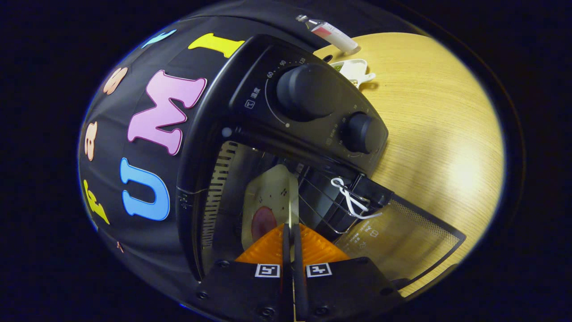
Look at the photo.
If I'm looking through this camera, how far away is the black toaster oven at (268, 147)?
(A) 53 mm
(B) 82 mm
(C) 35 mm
(B)
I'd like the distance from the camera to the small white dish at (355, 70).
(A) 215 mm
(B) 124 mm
(A)
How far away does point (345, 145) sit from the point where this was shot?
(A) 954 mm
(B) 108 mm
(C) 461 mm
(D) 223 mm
(B)
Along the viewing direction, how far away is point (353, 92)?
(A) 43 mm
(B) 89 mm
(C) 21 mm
(B)
